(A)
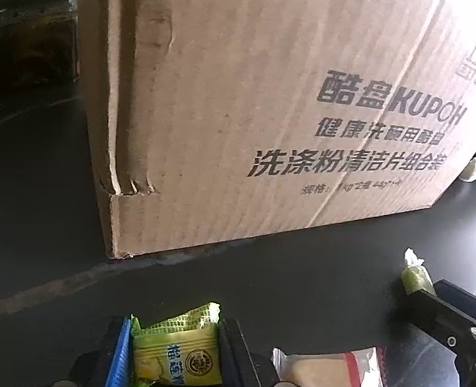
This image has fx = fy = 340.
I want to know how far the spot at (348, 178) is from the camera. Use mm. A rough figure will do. 152 millimetres
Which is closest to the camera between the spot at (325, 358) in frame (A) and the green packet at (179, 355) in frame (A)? the green packet at (179, 355) in frame (A)
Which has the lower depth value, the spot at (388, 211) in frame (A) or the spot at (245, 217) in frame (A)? the spot at (245, 217) in frame (A)
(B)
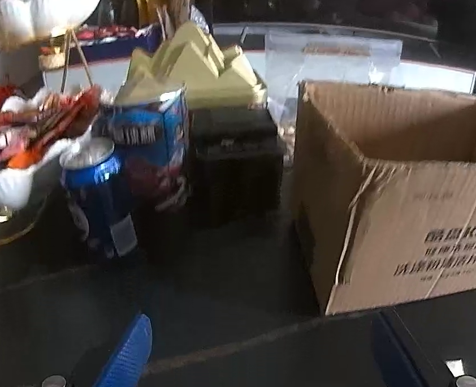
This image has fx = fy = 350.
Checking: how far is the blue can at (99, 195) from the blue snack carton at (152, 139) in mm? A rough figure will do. 83 millimetres
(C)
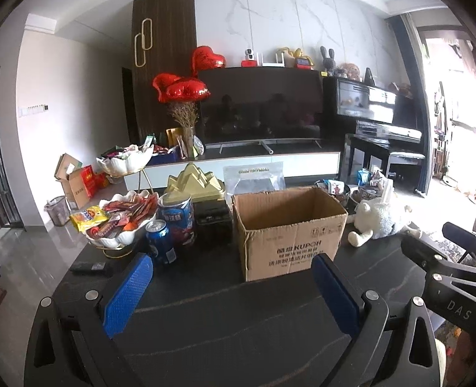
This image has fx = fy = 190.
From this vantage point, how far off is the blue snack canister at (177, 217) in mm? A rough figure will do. 483 millimetres
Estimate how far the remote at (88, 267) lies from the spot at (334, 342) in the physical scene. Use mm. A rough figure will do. 647 millimetres
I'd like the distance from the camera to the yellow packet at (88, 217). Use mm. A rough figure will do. 446 millimetres
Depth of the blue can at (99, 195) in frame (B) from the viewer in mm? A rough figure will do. 289 millimetres
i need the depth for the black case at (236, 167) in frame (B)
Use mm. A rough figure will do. 390 millimetres
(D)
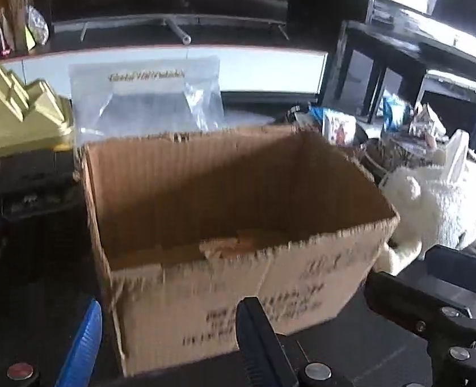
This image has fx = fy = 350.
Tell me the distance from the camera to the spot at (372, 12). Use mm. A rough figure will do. 1302 millimetres
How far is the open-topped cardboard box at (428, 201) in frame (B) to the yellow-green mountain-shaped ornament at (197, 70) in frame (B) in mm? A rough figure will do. 337 millimetres
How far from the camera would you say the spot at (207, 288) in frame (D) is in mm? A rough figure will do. 212 millimetres
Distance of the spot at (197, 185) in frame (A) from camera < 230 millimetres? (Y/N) Y
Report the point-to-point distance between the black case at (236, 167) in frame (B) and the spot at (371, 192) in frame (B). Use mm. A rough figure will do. 212 millimetres
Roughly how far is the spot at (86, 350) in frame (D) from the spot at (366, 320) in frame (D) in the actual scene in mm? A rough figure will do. 349 millimetres
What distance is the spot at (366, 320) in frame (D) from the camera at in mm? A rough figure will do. 363 millimetres
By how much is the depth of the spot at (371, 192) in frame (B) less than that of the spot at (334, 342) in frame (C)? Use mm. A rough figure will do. 46 millimetres
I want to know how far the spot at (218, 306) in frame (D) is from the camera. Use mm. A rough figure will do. 231 millimetres
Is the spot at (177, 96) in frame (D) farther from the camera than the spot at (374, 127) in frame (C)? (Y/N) N
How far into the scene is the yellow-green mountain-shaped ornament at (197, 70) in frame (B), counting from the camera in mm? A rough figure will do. 437 millimetres
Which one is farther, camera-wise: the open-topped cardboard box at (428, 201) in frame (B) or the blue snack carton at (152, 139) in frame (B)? the blue snack carton
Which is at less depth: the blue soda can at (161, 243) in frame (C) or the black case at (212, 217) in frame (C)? the blue soda can
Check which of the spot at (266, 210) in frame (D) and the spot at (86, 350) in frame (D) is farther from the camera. the spot at (266, 210) in frame (D)
